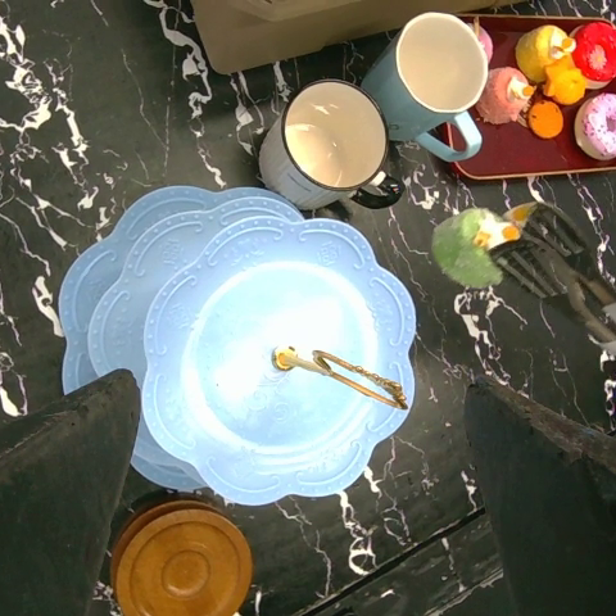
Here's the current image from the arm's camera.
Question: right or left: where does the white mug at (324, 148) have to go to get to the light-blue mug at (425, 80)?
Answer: right

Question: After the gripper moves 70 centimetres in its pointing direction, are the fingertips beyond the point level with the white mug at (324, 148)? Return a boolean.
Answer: true

